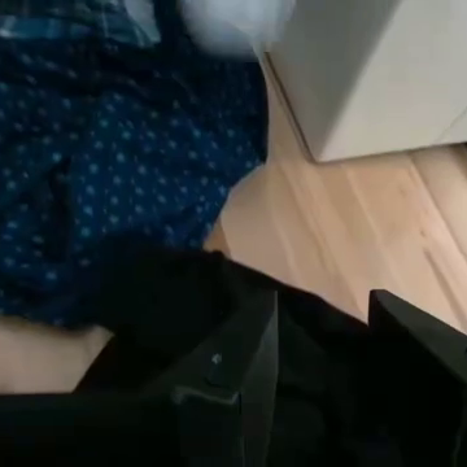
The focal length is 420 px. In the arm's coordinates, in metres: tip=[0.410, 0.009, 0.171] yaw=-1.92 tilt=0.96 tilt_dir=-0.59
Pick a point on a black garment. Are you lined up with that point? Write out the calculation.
Black garment: pixel (322, 357)
Spot straight below the gripper: (212, 414)
Gap right in the image ≈ 0.060 m
Gap up in the image ≈ 0.033 m
Image right, in the arm's axes = (cos(yaw), sin(yaw)) = (cos(-1.92), sin(-1.92)) = (-0.342, -0.940)
Image up, in the arm's axes = (-sin(yaw), cos(yaw)) = (0.940, -0.342)
Move = gap right * image right + gap up * image up = 0.060 * (-0.342, -0.940) + 0.033 * (0.940, -0.342) = (0.010, -0.068) m
Goal = tip + move = (0.410, 0.009) + (0.010, -0.068) = (0.420, -0.059) m
Length of the move = sqrt(0.010^2 + (-0.068)^2) = 0.069 m
Lined up (within 0.02 m)? 0.069 >= 0.02, so no
